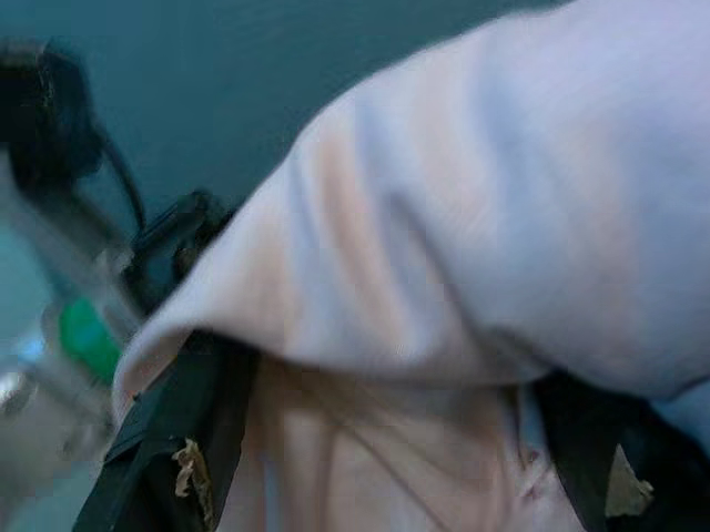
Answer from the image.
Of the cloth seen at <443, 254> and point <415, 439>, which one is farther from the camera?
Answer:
Point <415, 439>
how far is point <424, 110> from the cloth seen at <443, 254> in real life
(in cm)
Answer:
2.2cm
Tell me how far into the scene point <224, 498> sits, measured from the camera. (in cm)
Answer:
7.2cm
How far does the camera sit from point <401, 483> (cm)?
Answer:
9.6cm
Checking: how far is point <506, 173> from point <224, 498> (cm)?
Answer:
6.5cm
